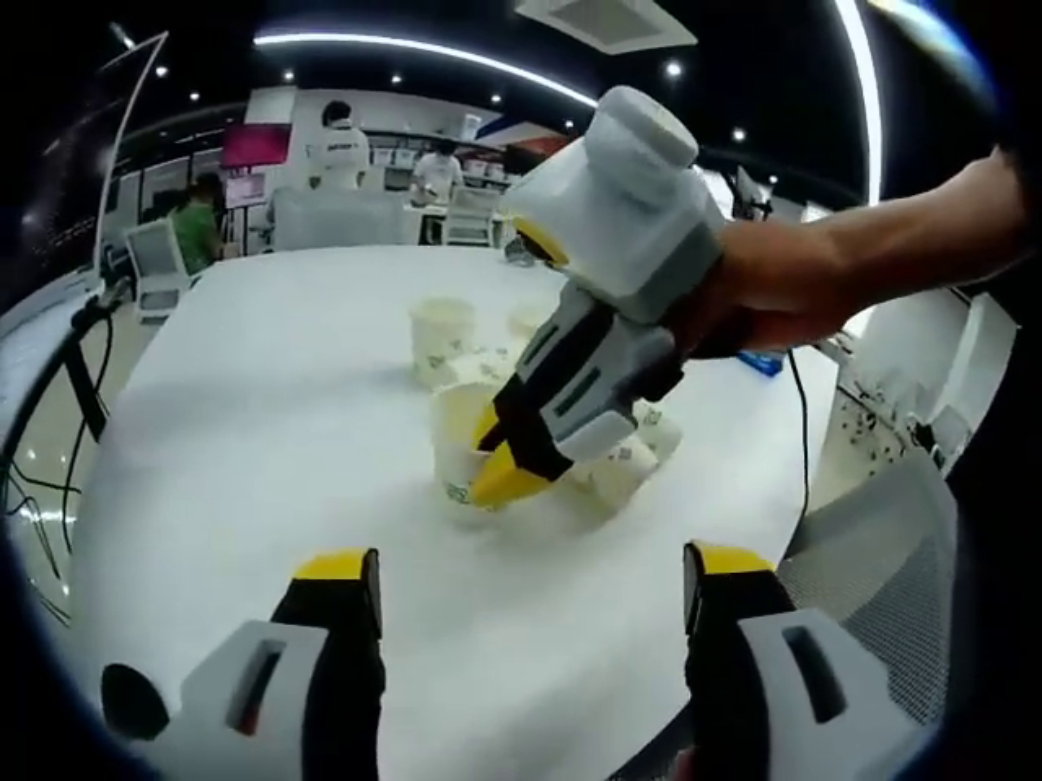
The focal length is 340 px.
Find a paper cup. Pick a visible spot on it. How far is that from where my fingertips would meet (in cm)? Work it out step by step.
Where the fingertips would meet: pixel (522, 522), depth ~ 12.4 cm
Paper cup: pixel (443, 321), depth ~ 33.9 cm
Forward = object depth - fingertip depth = 33.9 - 12.4 = 21.5 cm
Right of the fingertips ~ -8.4 cm
Down from the fingertips ~ -12.0 cm
Distance = sqrt(forward**2 + right**2 + down**2) = sqrt(21.5**2 + (-8.4)**2 + (-12.0)**2) = 26.0 cm
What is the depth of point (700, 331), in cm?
13.3
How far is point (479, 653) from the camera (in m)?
0.153
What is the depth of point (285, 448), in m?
0.242
